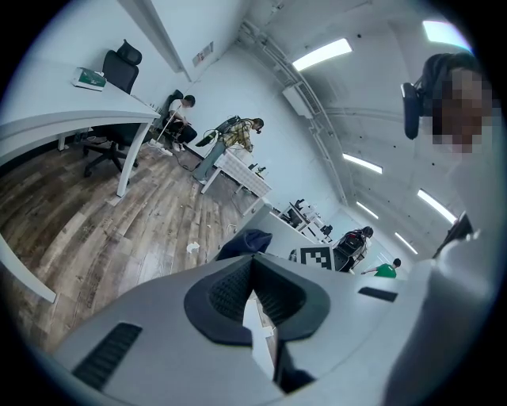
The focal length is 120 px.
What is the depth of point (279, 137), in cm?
323.2
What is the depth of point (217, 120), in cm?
256.6
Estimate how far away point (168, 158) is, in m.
1.758
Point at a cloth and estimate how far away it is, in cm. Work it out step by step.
Position in the image: (254, 240)
Endpoints: (224, 246), (271, 238)
Span in pixels = sqrt((271 - 224)^2 + (246 - 238)^2) = 48 px
Real span: about 10.0 cm
Depth = focal length * real span / span in pixels = 120 * 10.0 / 48 = 25.0 cm
